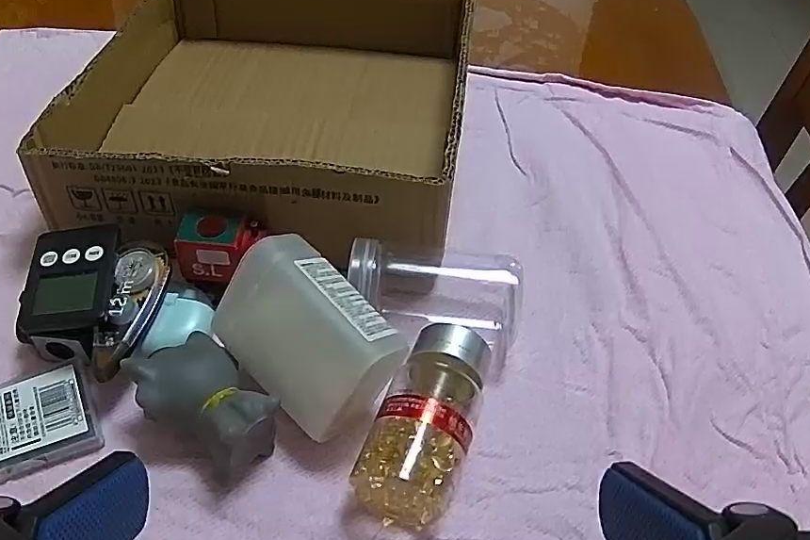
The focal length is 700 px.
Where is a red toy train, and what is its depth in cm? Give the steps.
Location: (212, 244)
Endpoints: (214, 286), (219, 212)
Size in pixels = √((219 − 214)² + (286 − 212)²) = 74 px
True size ≈ 4.1 cm
Depth = focal length × true size / size in pixels = 700 × 4.1 / 74 = 38.8 cm
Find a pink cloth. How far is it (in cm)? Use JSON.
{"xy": [636, 296], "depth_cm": 40.9}
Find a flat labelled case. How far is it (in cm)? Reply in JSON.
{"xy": [24, 433], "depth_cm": 33.1}
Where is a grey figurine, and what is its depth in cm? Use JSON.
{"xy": [212, 395], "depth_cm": 32.1}
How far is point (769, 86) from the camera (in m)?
2.07
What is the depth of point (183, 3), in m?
0.55
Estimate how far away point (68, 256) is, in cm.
36.7
